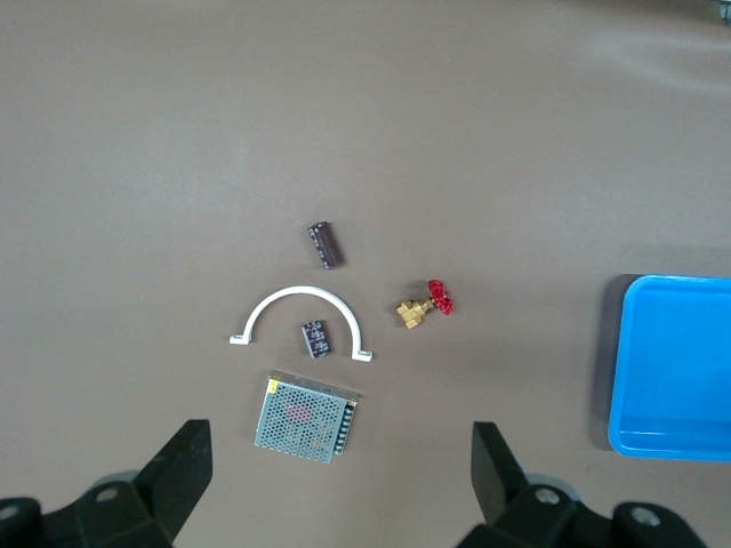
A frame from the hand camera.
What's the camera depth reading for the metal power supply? 24.3 inches.
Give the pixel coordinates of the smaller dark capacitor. (316, 338)
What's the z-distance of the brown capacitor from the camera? 23.9 inches.
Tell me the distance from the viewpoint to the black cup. Not in this picture.
